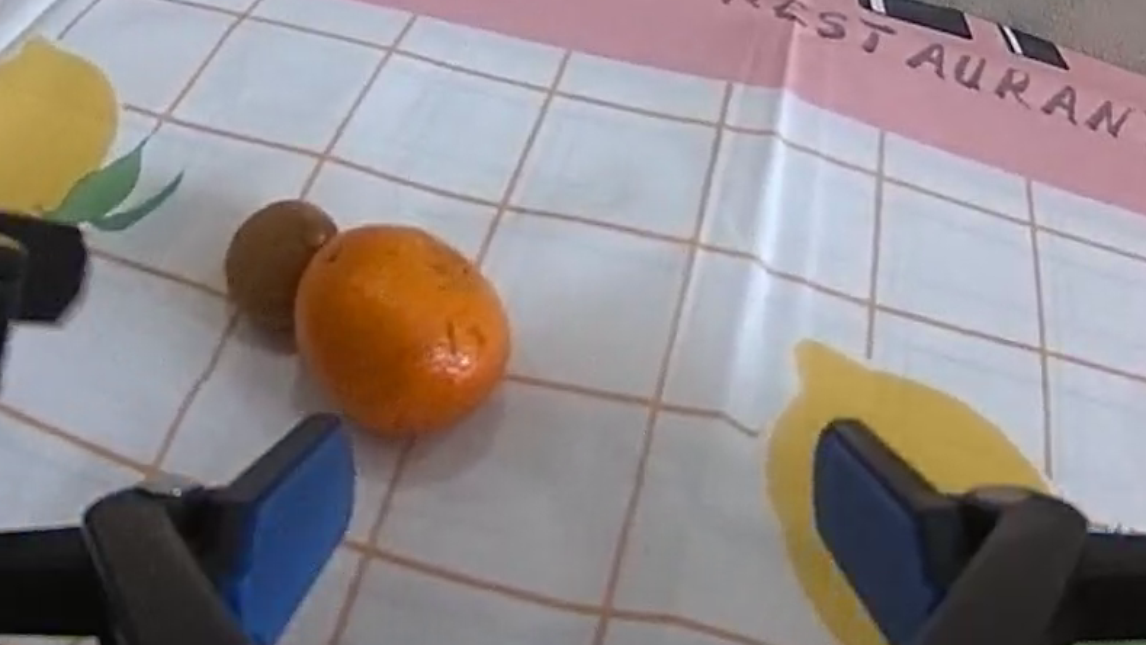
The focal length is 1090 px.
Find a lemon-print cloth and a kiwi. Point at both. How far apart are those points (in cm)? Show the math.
Lemon-print cloth: at (674, 192), depth ≈ 29.0 cm
Kiwi: at (278, 260), depth ≈ 23.6 cm
Gap in the image plane ≈ 9.3 cm
Depth gap = 29.0 − 23.6 = 5.4 cm
Total distance = √(gap in the image plane² + depth gap²) = √(9.3² + 5.4²) = 10.8 cm
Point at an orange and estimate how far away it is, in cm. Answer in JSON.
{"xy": [401, 330], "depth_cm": 20.8}
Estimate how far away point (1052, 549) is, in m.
0.08
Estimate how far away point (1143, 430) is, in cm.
25.6
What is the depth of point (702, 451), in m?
0.23
